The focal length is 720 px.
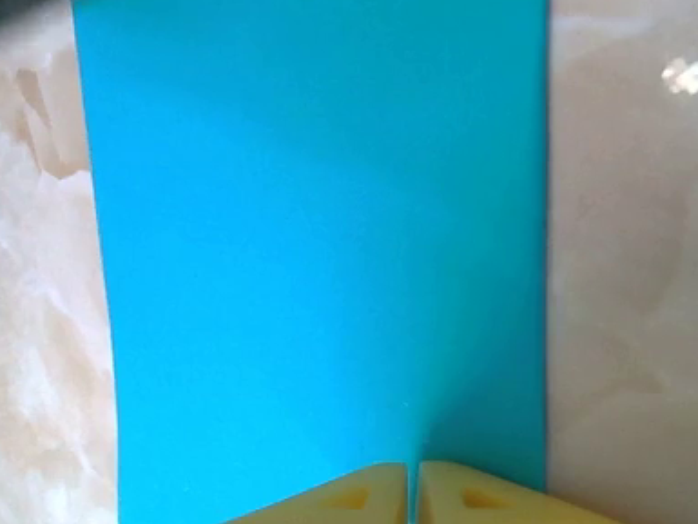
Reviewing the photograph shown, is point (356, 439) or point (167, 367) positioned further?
point (167, 367)

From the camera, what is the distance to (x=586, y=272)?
2.78 inches

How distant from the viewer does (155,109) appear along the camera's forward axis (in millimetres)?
117

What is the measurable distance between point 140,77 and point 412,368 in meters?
0.07

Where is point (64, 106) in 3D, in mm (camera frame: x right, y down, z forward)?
(-53, -29, 136)

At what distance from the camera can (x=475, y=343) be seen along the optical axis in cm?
8.3

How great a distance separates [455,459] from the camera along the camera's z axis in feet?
0.29

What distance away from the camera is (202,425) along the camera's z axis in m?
0.13

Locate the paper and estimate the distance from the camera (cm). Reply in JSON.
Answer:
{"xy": [316, 202], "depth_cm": 9.6}

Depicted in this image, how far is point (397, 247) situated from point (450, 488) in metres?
0.03

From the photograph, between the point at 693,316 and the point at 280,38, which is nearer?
the point at 693,316

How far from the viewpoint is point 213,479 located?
0.13 metres

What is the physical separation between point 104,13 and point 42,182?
43 millimetres

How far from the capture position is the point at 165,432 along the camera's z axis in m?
0.14

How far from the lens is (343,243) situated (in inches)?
3.72

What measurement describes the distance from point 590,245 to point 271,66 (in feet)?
0.17

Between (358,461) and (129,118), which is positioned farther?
(129,118)

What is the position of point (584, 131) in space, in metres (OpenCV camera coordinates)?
(0.023, -0.013, 0.068)
